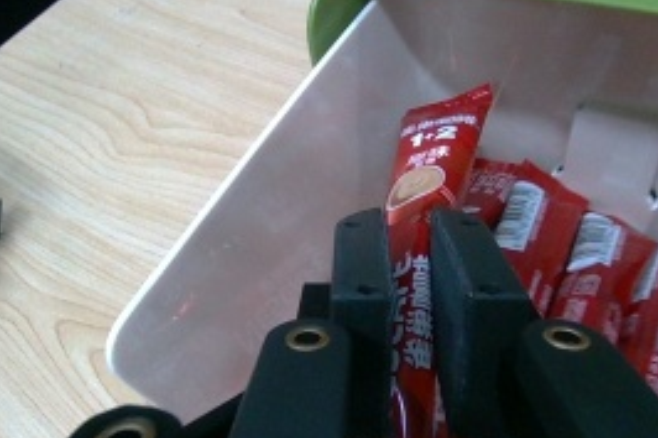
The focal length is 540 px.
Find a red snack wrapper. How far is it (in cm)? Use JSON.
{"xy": [545, 211], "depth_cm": 17.0}
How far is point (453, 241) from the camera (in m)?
0.093
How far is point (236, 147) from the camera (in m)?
0.295
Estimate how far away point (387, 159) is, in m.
0.176
